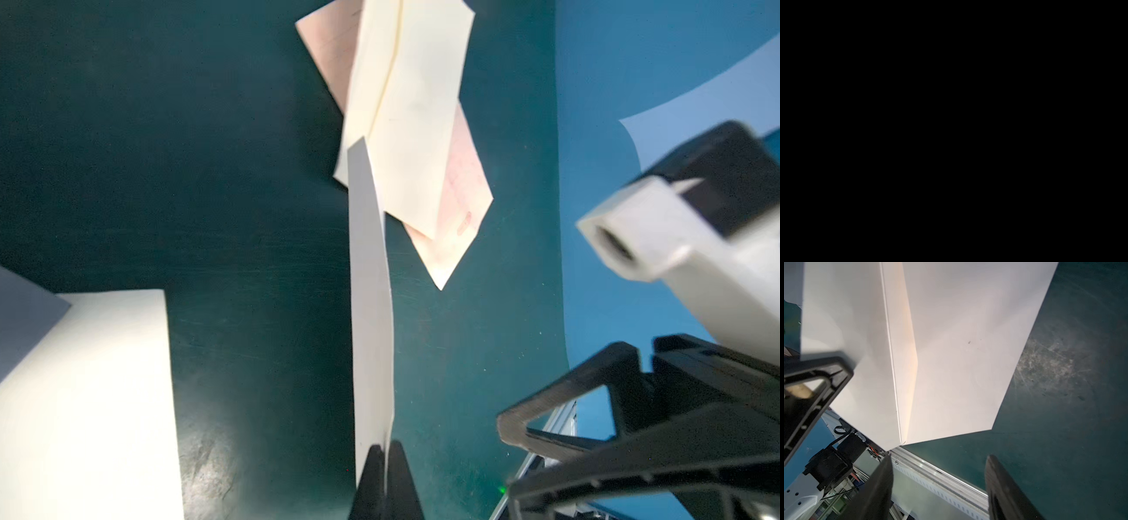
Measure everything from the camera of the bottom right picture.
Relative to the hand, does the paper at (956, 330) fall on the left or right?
right
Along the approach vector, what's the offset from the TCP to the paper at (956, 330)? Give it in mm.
96
